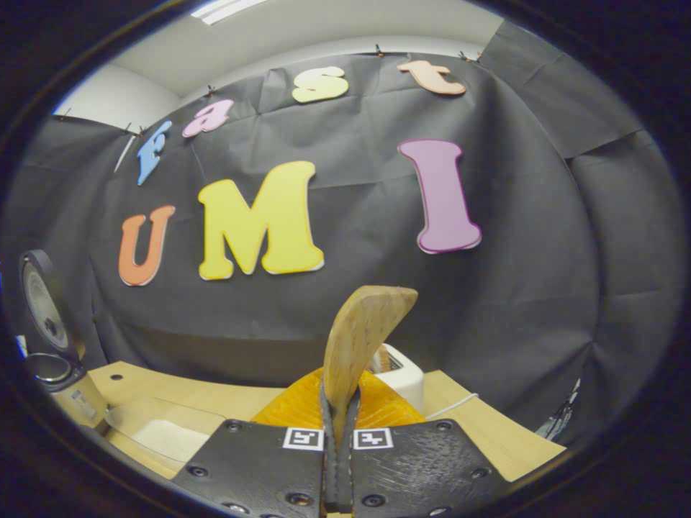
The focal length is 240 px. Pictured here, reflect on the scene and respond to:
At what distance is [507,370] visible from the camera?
460 millimetres

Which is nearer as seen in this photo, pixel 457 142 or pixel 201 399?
pixel 201 399

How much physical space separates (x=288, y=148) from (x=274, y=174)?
10.5cm

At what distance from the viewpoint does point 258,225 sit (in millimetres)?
577

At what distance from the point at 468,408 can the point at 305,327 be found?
17.04 inches

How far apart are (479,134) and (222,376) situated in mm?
1096

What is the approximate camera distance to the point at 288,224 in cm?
56.8

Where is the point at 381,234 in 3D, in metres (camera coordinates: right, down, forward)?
(0.084, -0.064, 0.539)

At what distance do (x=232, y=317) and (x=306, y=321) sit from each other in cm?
20.9

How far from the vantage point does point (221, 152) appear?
0.633 m

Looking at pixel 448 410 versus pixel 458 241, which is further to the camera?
pixel 458 241

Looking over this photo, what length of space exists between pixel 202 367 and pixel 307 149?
0.797m

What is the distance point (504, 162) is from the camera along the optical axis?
19.57 inches

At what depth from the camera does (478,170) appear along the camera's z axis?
51.6 cm

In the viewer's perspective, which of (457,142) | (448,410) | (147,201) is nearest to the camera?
(448,410)

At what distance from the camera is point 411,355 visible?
542 mm

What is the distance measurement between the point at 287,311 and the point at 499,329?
543 millimetres

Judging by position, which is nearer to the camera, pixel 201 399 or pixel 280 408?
pixel 280 408

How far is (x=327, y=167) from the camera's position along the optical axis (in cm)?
57.7

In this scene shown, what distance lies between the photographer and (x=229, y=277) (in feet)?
1.873

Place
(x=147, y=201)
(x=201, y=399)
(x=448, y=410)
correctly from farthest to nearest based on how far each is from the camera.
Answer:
1. (x=147, y=201)
2. (x=201, y=399)
3. (x=448, y=410)

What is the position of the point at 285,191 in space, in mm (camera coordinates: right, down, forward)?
(-153, -204, 581)

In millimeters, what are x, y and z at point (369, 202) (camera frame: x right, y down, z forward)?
(58, -154, 551)
